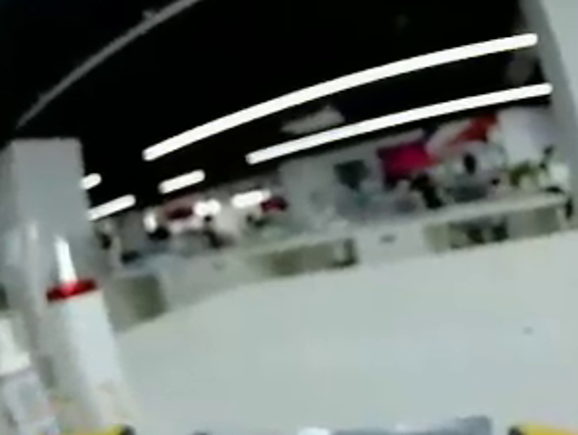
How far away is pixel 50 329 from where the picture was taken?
28.0cm

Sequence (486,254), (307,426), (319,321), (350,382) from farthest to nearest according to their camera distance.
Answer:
(486,254) > (319,321) > (350,382) > (307,426)

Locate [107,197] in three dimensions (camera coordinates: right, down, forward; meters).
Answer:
(-2.322, -0.280, 4.991)

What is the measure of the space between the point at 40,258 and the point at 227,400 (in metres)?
0.198

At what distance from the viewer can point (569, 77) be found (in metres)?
1.958

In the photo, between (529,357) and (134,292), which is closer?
(529,357)

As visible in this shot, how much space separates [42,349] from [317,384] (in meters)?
0.242

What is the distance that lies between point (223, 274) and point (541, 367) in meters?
2.661

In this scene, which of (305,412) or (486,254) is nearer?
(305,412)

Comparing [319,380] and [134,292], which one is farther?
[134,292]

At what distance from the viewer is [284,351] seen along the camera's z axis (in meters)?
0.444

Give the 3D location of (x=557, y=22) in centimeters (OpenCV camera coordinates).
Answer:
(157.1, -122.3, 194.3)

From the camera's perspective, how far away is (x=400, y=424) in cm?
22.9

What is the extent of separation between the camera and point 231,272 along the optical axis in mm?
2801

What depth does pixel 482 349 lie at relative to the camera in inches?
12.14

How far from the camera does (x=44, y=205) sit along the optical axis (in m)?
3.606

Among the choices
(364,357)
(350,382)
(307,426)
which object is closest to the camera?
(307,426)

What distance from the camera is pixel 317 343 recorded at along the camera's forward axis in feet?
1.465

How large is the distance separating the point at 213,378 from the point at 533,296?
364 millimetres

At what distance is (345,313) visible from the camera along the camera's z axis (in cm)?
55.0

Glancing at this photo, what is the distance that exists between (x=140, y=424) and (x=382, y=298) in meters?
0.392

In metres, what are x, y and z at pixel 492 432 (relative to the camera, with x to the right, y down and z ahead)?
(0.109, 0.116, 0.186)

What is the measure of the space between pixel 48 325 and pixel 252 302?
1.764 feet
